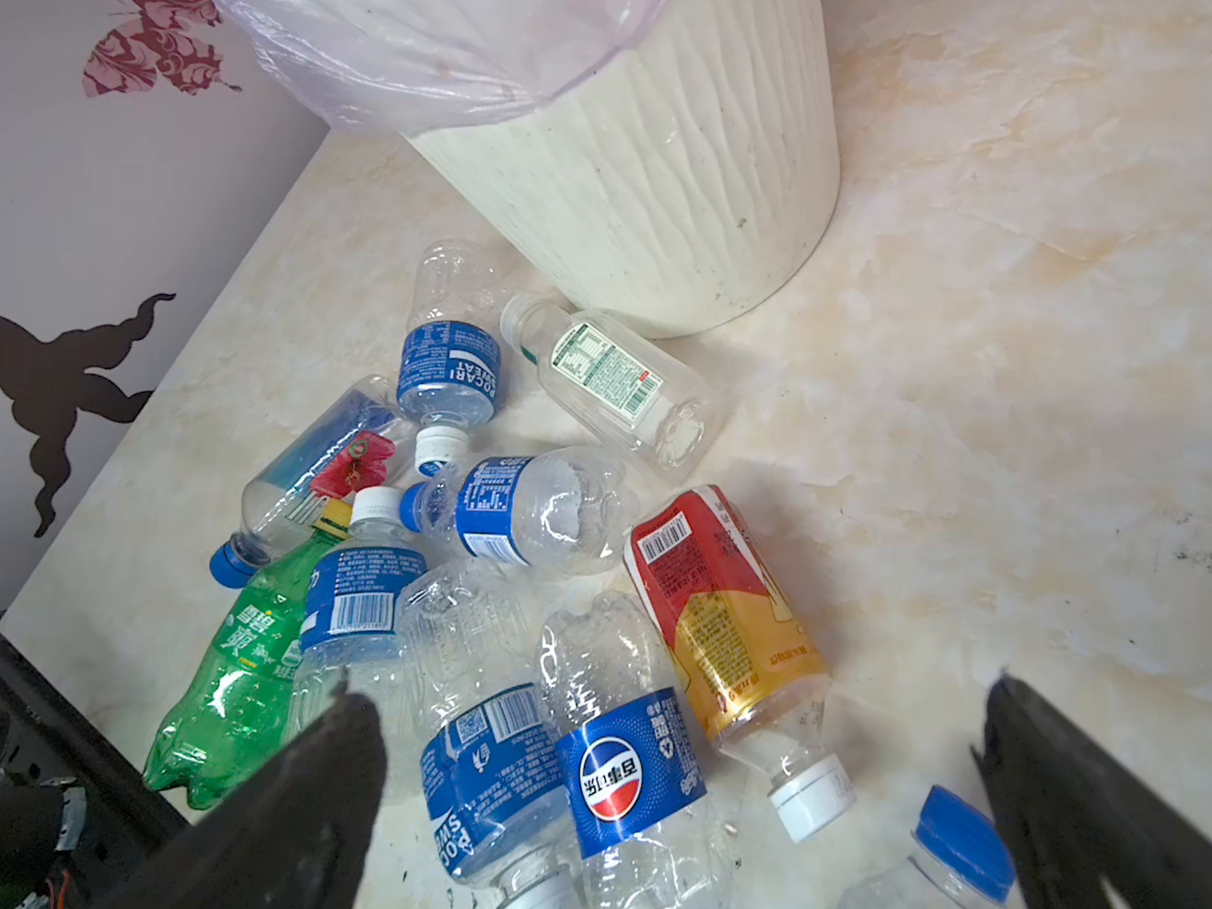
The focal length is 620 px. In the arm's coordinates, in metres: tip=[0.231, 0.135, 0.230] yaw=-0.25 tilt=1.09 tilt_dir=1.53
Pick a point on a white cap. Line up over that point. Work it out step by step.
White cap: at (813, 797)
Going straight down, the gripper lands at: (865, 770)
Gap right in the image: about -0.015 m
Gap up in the image: about -0.009 m
Image right, in the arm's axes = (cos(yaw), sin(yaw)) = (cos(-0.25), sin(-0.25)) = (0.969, -0.247)
Image up, in the arm's axes = (-sin(yaw), cos(yaw)) = (0.247, 0.969)
Move = gap right * image right + gap up * image up = -0.015 * (0.969, -0.247) + (-0.009) * (0.247, 0.969) = (-0.017, -0.005) m
Goal = tip + move = (0.231, 0.135) + (-0.017, -0.005) = (0.214, 0.130) m
Length of the move = sqrt((-0.017)^2 + (-0.005)^2) = 0.018 m
Lined up before moving (within 0.02 m)? 0.018 < 0.02, so yes
